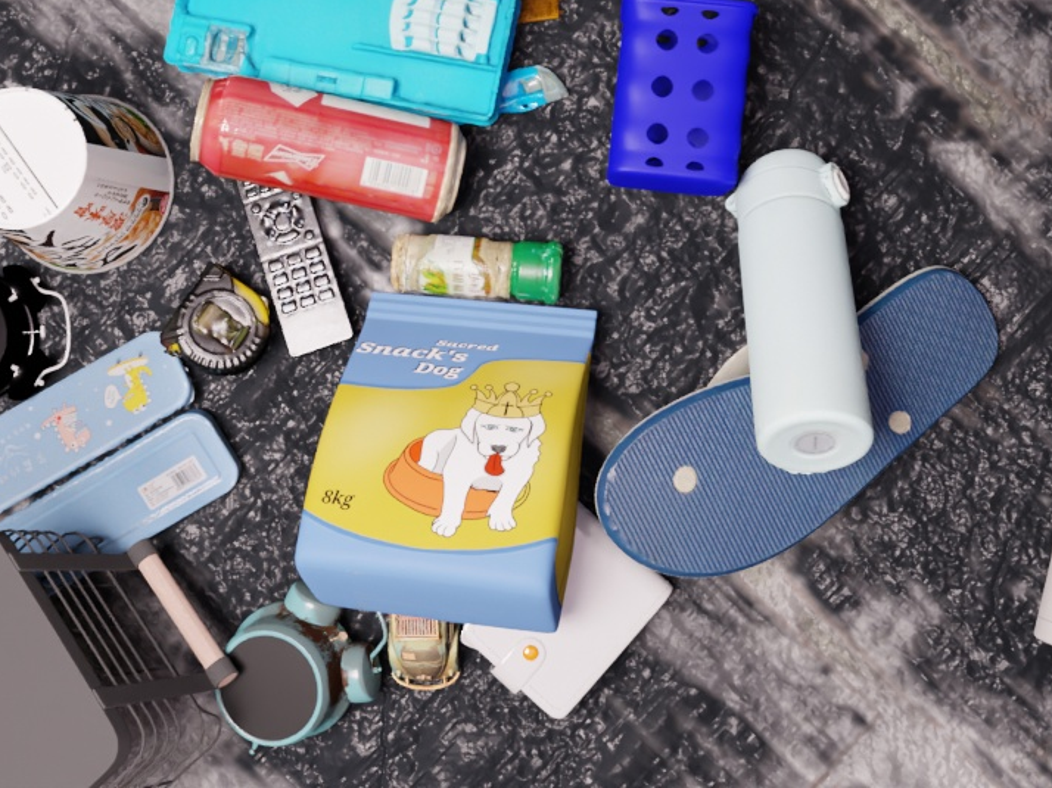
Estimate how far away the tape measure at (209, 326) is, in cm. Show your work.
Opposite edges: (232, 271), (171, 353)
Physical span ≈ 6.7 cm
Span in the image = √((232 − 171)² + (353 − 271)²) = 102 px
Focal length ≈ 1350 px
Depth = focal length × physical span / span in the image = 1350 × 6.7 / 102 = 88.7 cm
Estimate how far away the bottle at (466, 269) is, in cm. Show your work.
Opposite edges: (391, 261), (561, 273)
Physical span ≈ 11.2 cm
Span in the image = √((561 − 391)² + (273 − 261)²) = 170 px
Depth = focal length × physical span / span in the image = 1350 × 11.2 / 170 = 88.9 cm
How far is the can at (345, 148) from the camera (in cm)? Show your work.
Opposite edges: (194, 118), (461, 175)
Physical span ≈ 17.6 cm
Span in the image = √((461 − 194)² + (175 − 118)²) = 273 px
Depth = focal length × physical span / span in the image = 1350 × 17.6 / 273 = 87.0 cm
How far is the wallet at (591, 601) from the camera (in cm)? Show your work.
Opposite edges: (624, 552), (504, 685)
Physical span ≈ 11.6 cm
Span in the image = √((624 − 504)² + (685 − 552)²) = 179 px
Depth = focal length × physical span / span in the image = 1350 × 11.6 / 179 = 87.5 cm
